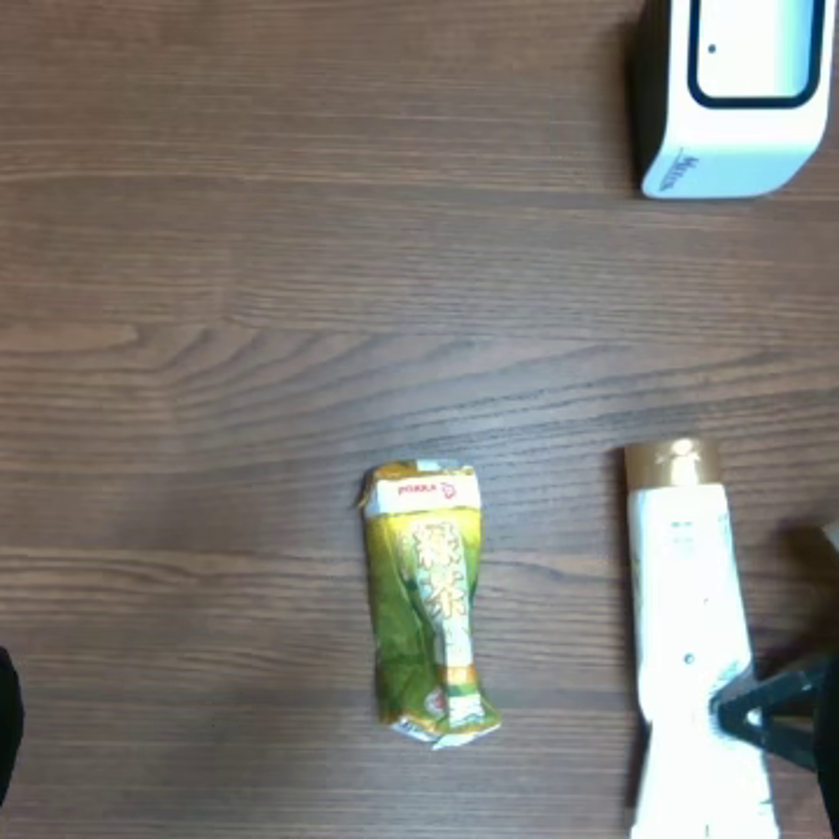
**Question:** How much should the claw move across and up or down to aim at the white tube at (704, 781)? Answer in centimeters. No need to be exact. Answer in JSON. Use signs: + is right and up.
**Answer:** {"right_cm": 15, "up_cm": -26}

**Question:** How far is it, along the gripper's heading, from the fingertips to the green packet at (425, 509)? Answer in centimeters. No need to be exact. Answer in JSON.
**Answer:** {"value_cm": 24}

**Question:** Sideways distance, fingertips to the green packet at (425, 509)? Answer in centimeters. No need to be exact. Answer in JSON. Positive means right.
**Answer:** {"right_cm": 1}

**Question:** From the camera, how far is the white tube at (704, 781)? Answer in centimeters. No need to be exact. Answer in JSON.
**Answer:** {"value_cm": 38}

